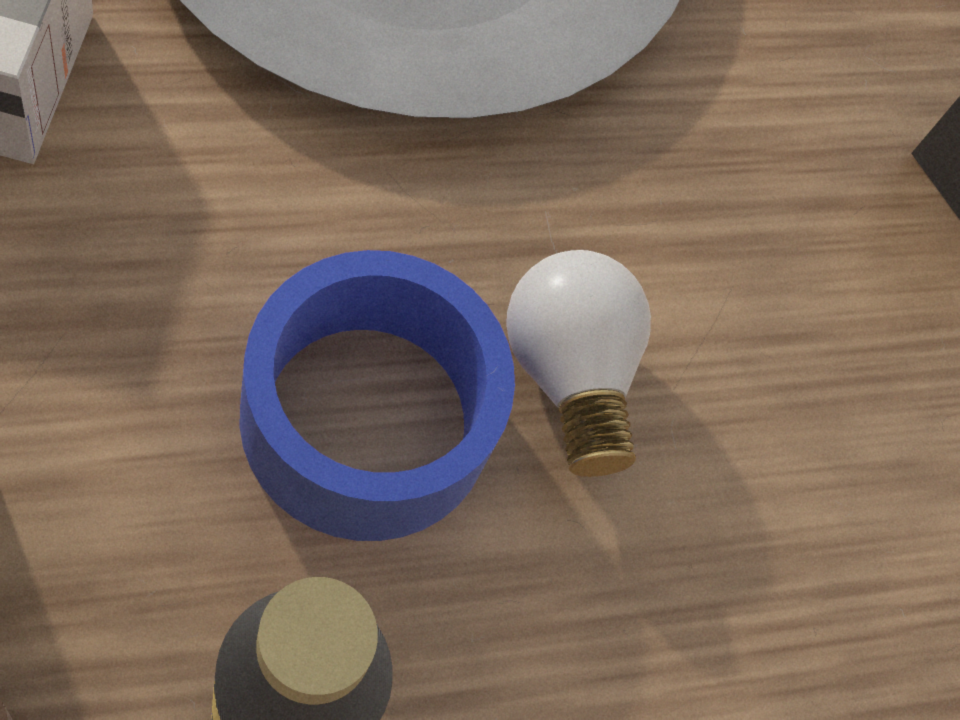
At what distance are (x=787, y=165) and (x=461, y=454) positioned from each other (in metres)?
0.23

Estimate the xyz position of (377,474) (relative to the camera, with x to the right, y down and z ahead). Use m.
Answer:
(-0.035, 0.039, 0.507)

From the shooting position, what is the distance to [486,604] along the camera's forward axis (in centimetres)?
54.6

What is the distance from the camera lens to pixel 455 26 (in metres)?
0.64

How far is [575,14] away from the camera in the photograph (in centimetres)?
64.8

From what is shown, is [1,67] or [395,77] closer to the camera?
[1,67]

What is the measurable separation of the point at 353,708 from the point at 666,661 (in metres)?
0.19

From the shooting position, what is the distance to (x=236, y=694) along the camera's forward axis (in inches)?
15.69

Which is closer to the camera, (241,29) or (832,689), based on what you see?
(832,689)

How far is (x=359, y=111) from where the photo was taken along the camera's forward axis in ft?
2.04

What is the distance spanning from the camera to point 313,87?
1.962ft

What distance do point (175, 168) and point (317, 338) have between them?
9.3cm

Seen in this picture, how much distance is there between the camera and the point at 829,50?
2.229ft

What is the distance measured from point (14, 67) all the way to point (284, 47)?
0.389ft

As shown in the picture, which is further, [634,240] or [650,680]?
[634,240]

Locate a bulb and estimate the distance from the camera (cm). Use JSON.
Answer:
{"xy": [583, 350], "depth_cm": 54.2}

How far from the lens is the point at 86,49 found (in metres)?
0.61

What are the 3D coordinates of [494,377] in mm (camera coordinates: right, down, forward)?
(5, 6, 530)
